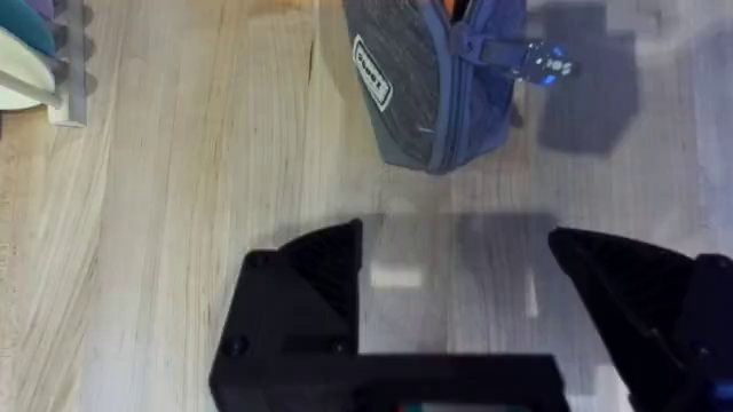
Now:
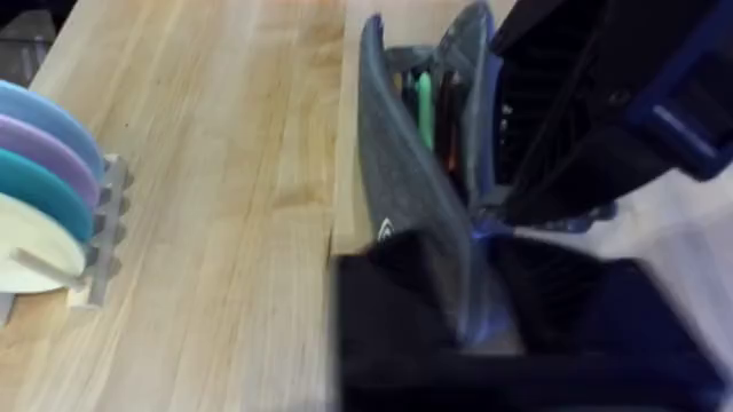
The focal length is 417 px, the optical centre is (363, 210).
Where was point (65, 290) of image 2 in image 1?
[44, 107]
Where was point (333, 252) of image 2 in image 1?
[314, 69]
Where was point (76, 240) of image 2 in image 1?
[38, 54]
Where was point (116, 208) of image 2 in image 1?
[78, 18]
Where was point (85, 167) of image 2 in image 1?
out of view
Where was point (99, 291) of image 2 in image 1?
[78, 108]
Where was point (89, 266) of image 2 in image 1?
[61, 82]
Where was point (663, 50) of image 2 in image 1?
moved
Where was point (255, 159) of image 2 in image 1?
out of view
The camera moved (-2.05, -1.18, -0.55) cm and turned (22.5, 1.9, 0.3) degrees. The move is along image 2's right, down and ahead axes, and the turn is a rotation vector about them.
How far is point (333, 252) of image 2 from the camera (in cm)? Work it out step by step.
In image 1: (314, 69)
Lens distortion: small
Corrected for the turn = (314, 69) rotated by (-22.5, -1.9, -0.3) degrees = (302, 238)
Parallax in x = 302 - 333 = -31 px
Pixels from centre = 302 - 363 = -61 px
Depth = (focal length × move right - pixels from centre × move ahead) / parallax = (417 × (-2.05) - (-61) × (-0.55)) / (-31) = (-854.85 - 33.55) / (-31) = -888.4 / (-31) = 28.7 cm
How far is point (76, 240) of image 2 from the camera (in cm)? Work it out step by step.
In image 1: (38, 54)
Lens distortion: small
Corrected for the turn = (38, 54) rotated by (-22.5, -1.9, -0.3) degrees = (37, 224)
Parallax in x = 37 - 76 = -39 px
Pixels from centre = 37 - 363 = -326 px
Depth = (focal length × move right - pixels from centre × move ahead) / parallax = (417 × (-2.05) - (-326) × (-0.55)) / (-39) = (-854.85 - 179.3) / (-39) = -1034.15 / (-39) = 26.5 cm
